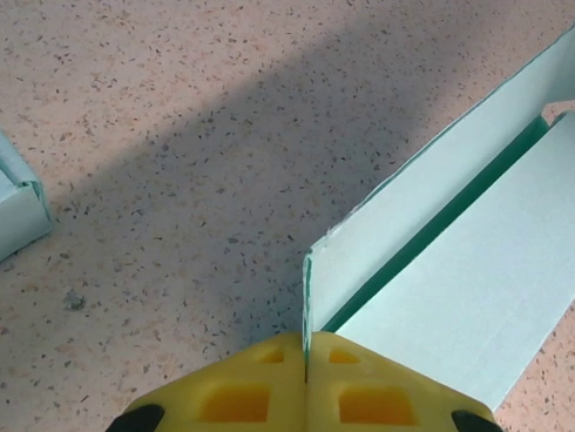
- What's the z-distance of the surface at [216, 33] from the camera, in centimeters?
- Roughly 26.6 cm
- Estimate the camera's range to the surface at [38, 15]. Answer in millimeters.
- Roughly 234 mm
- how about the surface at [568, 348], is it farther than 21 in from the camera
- No
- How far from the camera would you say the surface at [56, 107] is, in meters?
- Roughly 0.220 m
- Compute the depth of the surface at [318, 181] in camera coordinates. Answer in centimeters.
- Roughly 24.9 cm
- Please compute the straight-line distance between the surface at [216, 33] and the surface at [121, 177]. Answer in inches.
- Roughly 4.3 in
